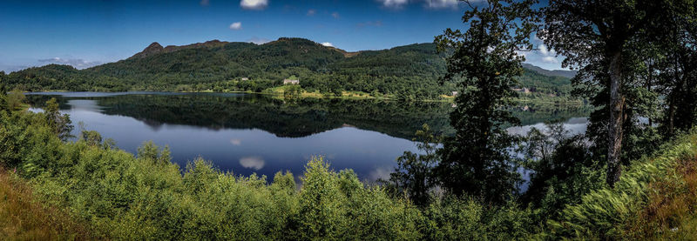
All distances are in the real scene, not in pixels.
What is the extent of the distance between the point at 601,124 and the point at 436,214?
19203 mm

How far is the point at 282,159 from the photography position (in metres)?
70.4

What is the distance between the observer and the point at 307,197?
2162 centimetres

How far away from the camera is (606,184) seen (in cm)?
1207

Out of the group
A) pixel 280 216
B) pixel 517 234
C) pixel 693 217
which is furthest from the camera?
pixel 280 216

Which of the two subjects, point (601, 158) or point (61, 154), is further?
point (61, 154)

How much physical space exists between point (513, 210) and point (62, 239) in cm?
2613

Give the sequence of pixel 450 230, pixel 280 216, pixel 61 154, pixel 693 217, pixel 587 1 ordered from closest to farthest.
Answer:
pixel 693 217
pixel 587 1
pixel 450 230
pixel 280 216
pixel 61 154

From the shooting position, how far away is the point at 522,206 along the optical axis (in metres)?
28.5

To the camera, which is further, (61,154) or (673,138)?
(61,154)

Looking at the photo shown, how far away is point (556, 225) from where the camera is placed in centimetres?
1077

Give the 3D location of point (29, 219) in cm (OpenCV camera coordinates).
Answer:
(-1284, 399, 1085)

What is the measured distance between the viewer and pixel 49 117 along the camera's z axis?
250ft

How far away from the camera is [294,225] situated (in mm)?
23047

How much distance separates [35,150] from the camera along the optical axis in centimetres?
3397

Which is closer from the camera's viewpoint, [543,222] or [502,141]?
[543,222]

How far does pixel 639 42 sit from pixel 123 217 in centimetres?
3679

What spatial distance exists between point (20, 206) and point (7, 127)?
38.6 meters

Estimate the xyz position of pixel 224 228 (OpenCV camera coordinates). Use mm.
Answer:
(-10778, 9379, 23422)

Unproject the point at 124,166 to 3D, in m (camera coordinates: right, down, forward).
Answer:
(-35.16, 7.24, 42.28)

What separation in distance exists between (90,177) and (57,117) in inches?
2569

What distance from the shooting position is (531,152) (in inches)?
1634

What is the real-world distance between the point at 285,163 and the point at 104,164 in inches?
1355
